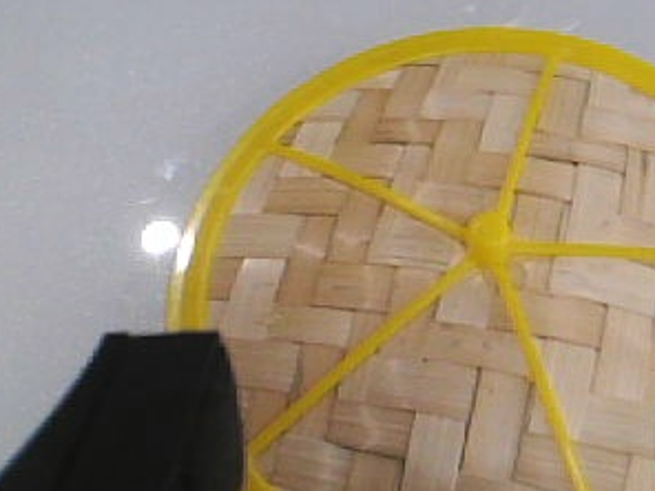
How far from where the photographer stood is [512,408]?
0.336 m

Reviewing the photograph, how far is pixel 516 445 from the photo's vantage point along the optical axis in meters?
0.333

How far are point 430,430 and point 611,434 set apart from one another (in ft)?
0.179

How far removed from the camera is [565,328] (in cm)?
34.2

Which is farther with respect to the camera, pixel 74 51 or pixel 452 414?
pixel 74 51

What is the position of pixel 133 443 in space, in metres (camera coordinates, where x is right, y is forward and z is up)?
(-0.015, 0.091, -0.016)

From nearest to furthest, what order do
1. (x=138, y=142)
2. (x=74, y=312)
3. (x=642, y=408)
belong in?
(x=642, y=408), (x=74, y=312), (x=138, y=142)

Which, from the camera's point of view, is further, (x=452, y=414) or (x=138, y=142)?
(x=138, y=142)

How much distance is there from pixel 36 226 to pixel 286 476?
14.7 cm

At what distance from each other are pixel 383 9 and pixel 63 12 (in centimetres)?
13.8

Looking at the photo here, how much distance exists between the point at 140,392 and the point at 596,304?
26.7 cm

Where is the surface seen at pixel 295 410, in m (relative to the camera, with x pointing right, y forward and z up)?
(-0.010, 0.350, -0.051)

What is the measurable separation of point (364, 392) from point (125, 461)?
0.849 feet

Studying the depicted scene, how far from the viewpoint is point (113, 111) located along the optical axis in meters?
0.446

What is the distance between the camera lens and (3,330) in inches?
15.91

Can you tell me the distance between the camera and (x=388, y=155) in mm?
386

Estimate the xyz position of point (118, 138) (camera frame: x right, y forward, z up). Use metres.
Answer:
(-0.083, 0.440, 0.043)

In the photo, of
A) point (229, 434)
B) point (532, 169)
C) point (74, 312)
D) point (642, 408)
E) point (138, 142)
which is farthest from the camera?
point (138, 142)

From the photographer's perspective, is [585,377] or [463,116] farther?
[463,116]

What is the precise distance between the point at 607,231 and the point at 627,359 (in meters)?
0.044

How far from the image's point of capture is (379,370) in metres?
0.346

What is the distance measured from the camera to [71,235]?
0.420 metres

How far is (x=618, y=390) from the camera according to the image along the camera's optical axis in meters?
0.336
